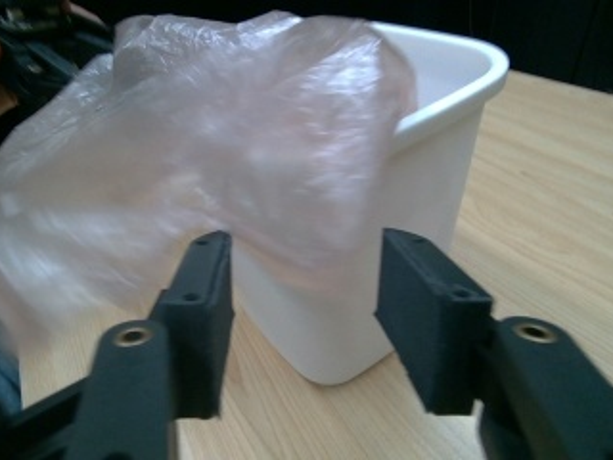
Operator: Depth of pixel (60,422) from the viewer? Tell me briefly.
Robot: 6.0 cm or so.
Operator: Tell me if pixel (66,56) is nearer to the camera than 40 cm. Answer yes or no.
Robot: yes
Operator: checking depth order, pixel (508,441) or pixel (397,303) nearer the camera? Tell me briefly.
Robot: Looks like pixel (508,441).
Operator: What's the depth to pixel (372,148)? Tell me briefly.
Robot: Around 13.9 cm.
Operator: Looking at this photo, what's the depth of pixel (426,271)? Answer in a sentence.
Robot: Pixel (426,271) sits about 8.5 cm away.
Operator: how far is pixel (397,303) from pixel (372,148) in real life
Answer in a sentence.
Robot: It's about 6.2 cm.
